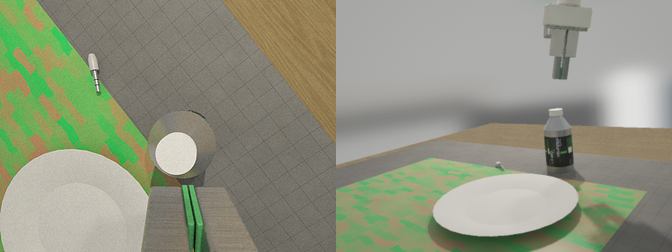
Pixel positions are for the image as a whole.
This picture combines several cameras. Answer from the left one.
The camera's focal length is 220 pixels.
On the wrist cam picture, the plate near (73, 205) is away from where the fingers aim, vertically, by 13.7 cm down.
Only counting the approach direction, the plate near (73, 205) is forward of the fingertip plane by 21.1 cm.
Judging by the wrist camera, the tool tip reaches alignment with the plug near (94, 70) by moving up.
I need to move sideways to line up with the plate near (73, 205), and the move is 14.7 cm left.
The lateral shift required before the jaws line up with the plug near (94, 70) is 10.6 cm left.
